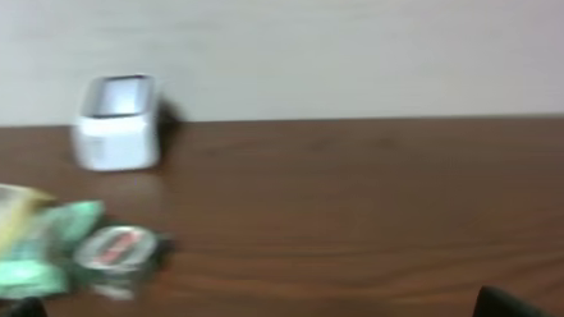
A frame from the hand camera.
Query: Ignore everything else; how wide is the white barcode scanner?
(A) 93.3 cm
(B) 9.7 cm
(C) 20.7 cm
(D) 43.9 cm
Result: B
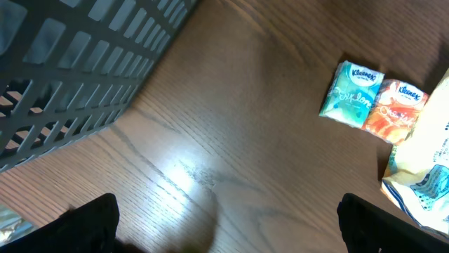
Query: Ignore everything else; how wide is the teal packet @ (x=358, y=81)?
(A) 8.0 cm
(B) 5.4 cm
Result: B
